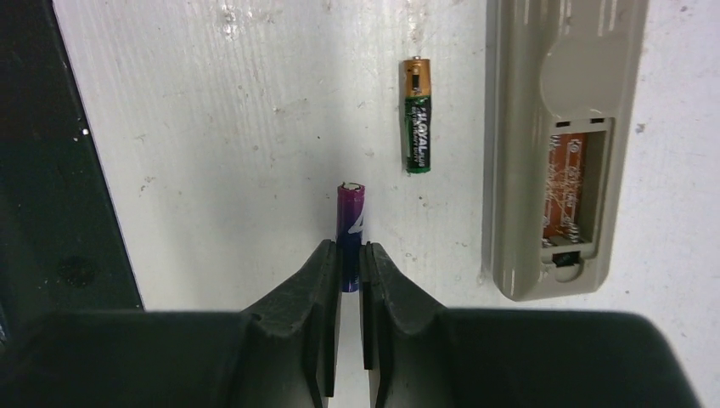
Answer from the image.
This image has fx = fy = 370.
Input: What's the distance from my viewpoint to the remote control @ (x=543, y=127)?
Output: Approximately 12.9cm.
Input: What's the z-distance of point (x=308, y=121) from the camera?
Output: I'd say 14.4cm.
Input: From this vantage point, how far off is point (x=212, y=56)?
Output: Depth: 13.5cm.
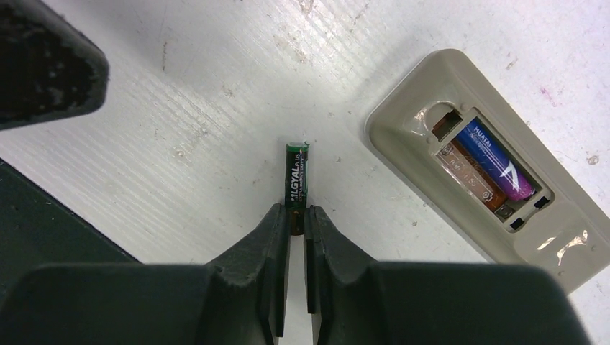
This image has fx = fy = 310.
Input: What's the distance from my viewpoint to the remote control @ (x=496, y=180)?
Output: Approximately 12.9cm.
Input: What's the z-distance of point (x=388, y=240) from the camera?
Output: I'd say 15.7cm.
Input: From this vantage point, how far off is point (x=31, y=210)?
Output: Depth: 14.8cm.
